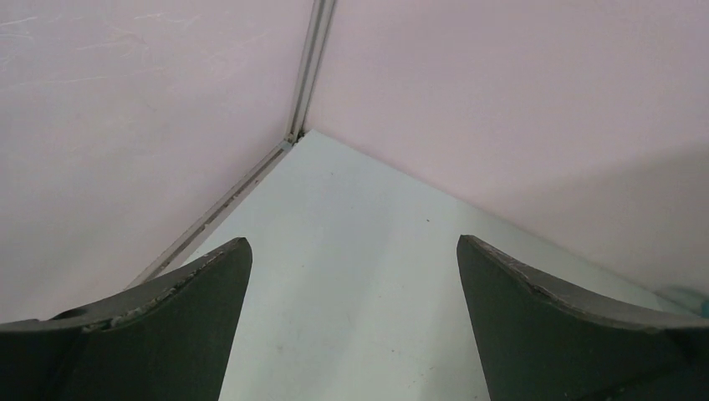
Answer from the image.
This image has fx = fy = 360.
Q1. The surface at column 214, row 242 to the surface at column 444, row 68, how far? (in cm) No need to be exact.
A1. 48

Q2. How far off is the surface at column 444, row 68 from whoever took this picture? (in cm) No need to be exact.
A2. 64

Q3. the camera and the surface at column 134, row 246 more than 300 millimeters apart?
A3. Yep

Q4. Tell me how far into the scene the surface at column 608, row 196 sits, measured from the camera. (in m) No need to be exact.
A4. 0.67

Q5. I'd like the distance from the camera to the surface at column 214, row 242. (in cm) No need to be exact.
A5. 52

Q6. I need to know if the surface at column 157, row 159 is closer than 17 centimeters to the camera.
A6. Nope

